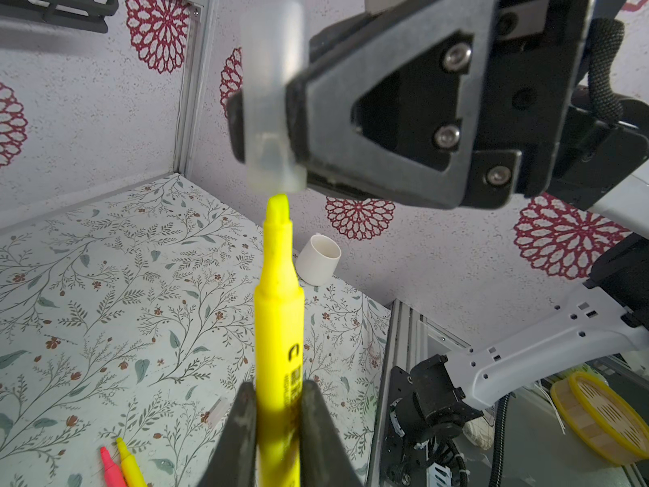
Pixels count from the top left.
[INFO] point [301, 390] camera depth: 8.4 cm
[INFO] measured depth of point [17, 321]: 32.5 cm
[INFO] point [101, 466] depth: 27.8 cm
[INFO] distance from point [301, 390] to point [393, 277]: 70.3 cm
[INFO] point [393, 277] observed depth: 76.3 cm
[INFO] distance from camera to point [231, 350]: 45.3 cm
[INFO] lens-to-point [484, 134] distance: 11.1 cm
